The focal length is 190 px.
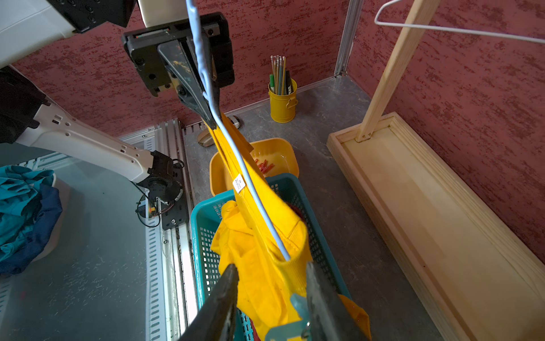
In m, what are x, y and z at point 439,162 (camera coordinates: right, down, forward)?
(0.459, -0.010, 0.515)

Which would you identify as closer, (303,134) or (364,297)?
(364,297)

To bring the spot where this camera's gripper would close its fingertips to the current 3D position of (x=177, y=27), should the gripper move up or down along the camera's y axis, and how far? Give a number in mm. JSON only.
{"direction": "up", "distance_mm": 179}

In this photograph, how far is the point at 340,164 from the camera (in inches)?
22.75

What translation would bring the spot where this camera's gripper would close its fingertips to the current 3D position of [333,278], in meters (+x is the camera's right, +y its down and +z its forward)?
(0.121, 0.145, 0.264)

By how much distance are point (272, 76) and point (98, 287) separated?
2.354 feet

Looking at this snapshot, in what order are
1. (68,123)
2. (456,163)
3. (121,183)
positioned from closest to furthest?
(68,123) → (456,163) → (121,183)

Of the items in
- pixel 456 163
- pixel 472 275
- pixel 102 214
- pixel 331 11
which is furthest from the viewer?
pixel 331 11

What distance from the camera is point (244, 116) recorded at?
2.408ft

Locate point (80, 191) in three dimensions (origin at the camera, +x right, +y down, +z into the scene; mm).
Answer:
(-609, 73, 616)

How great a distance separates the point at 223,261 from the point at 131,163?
0.280 m

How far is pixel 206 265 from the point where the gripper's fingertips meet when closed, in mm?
362

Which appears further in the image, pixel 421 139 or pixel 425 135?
pixel 425 135

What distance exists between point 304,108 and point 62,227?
0.844 m

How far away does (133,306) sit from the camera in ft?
1.462

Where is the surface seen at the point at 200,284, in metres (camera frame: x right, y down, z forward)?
(-0.131, 0.207, 0.363)

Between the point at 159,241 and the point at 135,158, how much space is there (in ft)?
0.738

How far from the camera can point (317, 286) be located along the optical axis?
0.078 metres

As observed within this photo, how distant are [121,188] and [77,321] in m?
0.317

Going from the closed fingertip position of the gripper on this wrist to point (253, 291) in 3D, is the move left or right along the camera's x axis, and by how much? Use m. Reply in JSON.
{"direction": "left", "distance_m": 0.027}

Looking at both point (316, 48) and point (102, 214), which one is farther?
point (316, 48)

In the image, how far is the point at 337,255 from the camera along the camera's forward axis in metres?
0.467

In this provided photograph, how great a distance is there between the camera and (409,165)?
56.6cm

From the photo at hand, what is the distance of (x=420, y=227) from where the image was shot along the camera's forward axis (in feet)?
1.572

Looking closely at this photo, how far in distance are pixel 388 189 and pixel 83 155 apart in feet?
2.347

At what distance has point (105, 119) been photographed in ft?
2.157

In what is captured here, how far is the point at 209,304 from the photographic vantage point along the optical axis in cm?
6.8
